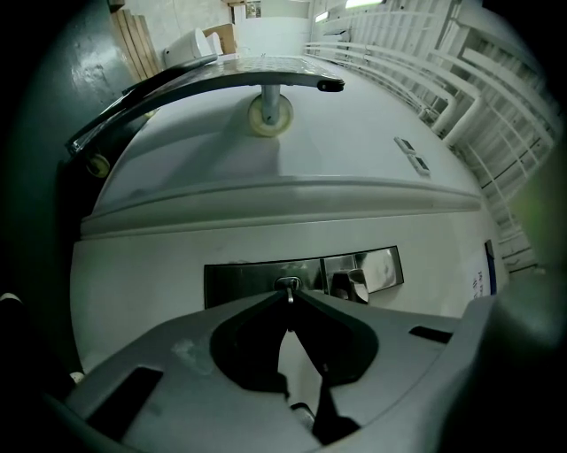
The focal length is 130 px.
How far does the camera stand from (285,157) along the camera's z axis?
0.321 metres

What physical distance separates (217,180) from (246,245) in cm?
19.1

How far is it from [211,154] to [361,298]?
452 mm

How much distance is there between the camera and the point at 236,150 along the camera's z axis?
0.331m

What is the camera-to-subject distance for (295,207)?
0.249 m

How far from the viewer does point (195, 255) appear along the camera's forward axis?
0.191 m

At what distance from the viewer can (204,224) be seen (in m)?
0.222

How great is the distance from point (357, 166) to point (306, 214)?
0.219 metres

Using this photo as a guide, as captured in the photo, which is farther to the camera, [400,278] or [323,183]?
[323,183]

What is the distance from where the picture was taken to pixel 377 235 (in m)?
0.206

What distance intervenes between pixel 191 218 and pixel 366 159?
1.536ft

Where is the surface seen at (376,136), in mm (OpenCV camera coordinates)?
(344, -338, 398)

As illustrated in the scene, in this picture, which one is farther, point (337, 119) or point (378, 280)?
point (337, 119)

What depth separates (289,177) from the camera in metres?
0.273

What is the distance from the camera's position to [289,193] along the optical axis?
26.0 cm

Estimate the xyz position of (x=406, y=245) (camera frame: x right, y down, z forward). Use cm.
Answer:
(22.8, 3.8, 20.2)

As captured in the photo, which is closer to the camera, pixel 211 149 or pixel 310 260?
pixel 310 260

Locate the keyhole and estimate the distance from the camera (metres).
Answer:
(286,285), 0.166 metres
